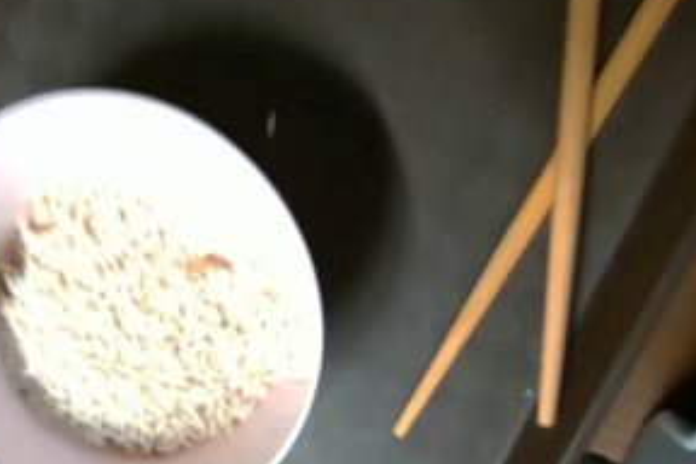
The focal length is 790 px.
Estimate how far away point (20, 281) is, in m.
0.24
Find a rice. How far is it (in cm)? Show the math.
Position in the image: (148, 327)
Edge pixels: (75, 429), (187, 243)
Size in pixels = √((187 - 75)² + (429 - 243)²) = 217 px
Real size ≈ 6.8 cm
Depth = focal length × real size / size in pixels = 790 × 6.8 / 217 = 24.8 cm
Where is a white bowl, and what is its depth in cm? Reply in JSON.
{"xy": [100, 136], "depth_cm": 22.2}
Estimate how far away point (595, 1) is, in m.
0.20
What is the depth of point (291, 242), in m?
0.19
